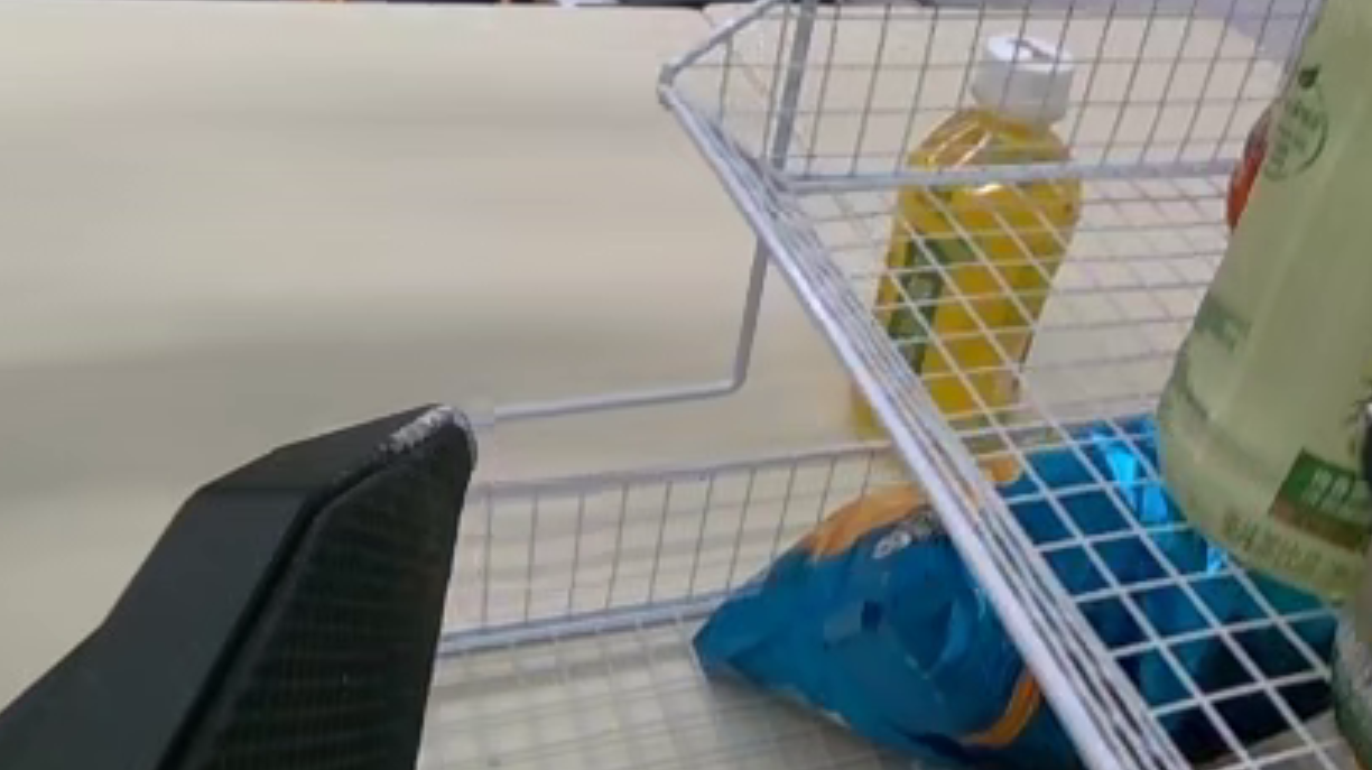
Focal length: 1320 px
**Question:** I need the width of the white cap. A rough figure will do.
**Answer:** Approximately 28 mm.

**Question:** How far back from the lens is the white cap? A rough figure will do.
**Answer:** Approximately 389 mm.

